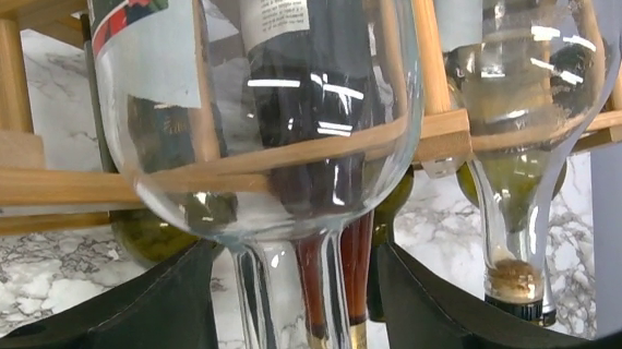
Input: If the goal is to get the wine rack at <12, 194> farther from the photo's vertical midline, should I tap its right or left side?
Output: Right.
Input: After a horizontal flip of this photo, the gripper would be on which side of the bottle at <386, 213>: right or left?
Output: Right.
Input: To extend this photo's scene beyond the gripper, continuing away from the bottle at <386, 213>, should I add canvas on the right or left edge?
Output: Left.
